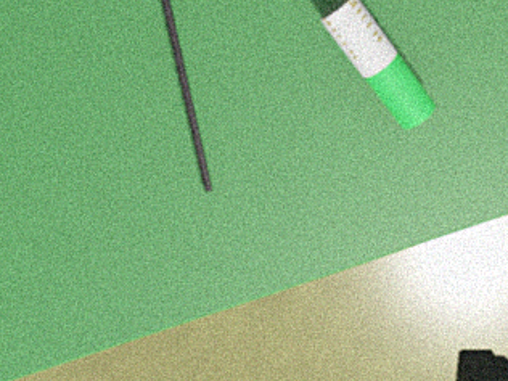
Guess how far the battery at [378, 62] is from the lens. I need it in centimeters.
About 29.4cm.

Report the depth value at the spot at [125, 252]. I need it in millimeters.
About 334mm.

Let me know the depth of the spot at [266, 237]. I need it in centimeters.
About 33.2cm.

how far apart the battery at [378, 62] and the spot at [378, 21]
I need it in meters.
About 0.018m.

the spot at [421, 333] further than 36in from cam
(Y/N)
Y.

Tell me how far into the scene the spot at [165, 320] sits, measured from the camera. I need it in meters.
About 0.345m.

